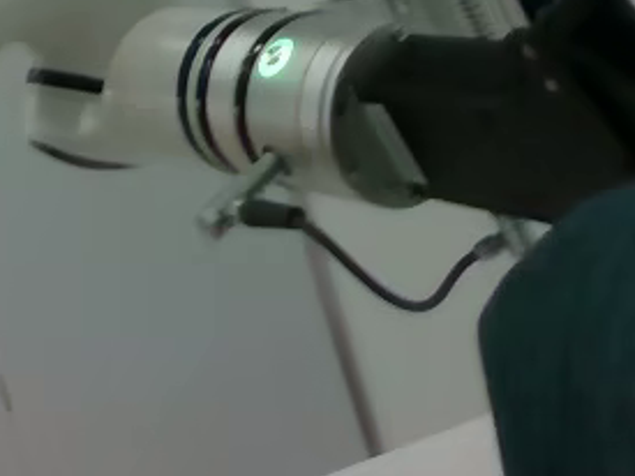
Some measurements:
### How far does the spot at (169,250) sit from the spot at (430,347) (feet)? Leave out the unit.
1.0

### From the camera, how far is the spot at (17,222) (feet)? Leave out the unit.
4.6

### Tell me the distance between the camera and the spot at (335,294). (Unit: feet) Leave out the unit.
4.8

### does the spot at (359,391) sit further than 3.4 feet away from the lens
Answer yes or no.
Yes

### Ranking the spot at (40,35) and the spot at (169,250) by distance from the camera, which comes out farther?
spot at (169,250)

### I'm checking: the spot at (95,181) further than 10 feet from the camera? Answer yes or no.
No

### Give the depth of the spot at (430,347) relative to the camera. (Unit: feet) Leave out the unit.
4.2

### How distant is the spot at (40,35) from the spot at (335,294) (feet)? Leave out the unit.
3.3

